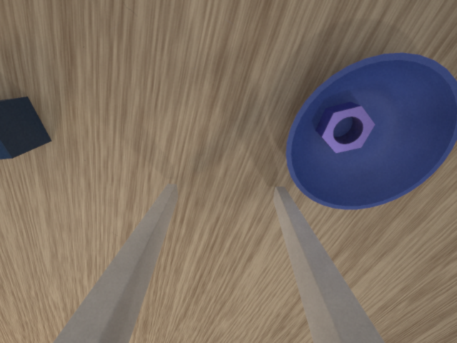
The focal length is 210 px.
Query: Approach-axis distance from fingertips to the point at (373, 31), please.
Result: 0.6 cm
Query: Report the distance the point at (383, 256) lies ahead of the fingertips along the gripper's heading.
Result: 0.5 cm
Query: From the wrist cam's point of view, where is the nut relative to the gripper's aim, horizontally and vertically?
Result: right: 8.0 cm, then up: 4.7 cm
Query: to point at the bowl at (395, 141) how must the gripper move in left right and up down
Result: right: 11.2 cm, then up: 4.0 cm
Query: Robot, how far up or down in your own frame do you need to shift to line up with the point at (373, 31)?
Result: up: 10.1 cm
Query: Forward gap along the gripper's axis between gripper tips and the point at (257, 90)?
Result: 1.0 cm
